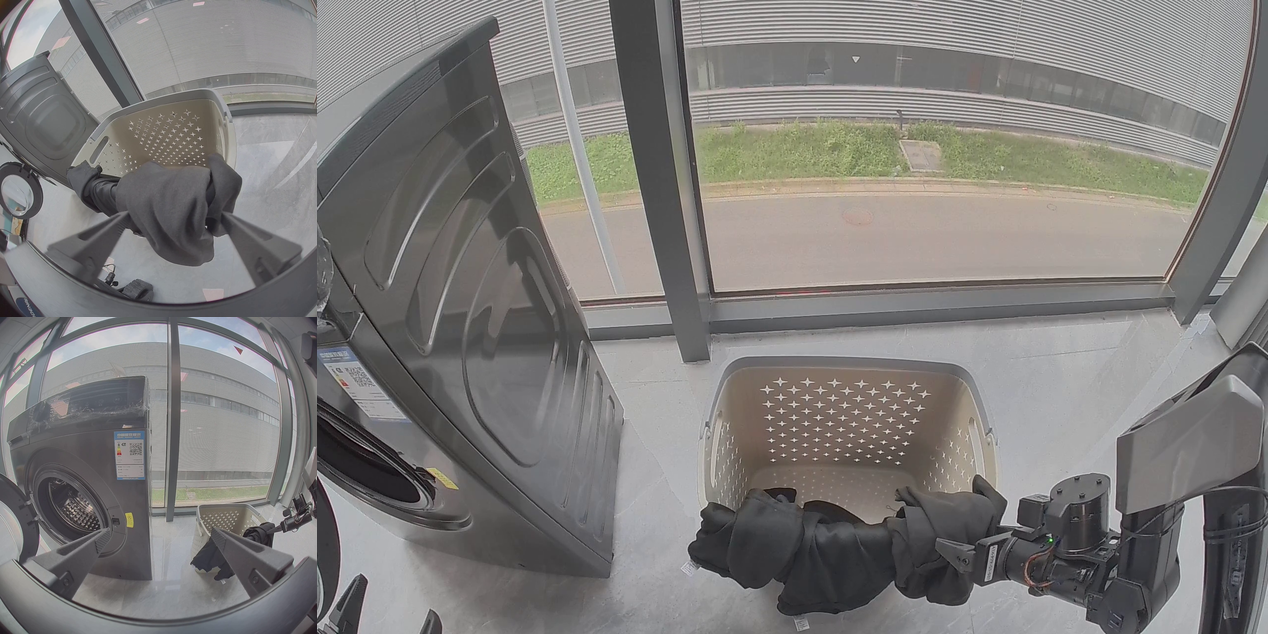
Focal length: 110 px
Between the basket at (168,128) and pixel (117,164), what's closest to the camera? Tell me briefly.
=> For the basket at (168,128) versus pixel (117,164), closer to the camera is the basket at (168,128).
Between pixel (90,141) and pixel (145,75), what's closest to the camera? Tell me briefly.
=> For pixel (90,141) versus pixel (145,75), closer to the camera is pixel (90,141).
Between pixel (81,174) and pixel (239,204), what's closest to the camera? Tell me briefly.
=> For pixel (81,174) versus pixel (239,204), closer to the camera is pixel (81,174).
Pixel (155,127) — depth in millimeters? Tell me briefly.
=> Pixel (155,127) lies at roughly 353 mm from the camera.
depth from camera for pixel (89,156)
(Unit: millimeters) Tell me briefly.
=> Pixel (89,156) has a depth from the camera of 316 mm.
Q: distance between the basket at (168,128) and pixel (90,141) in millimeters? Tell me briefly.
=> The Euclidean distance from the basket at (168,128) to pixel (90,141) measures 257 mm.
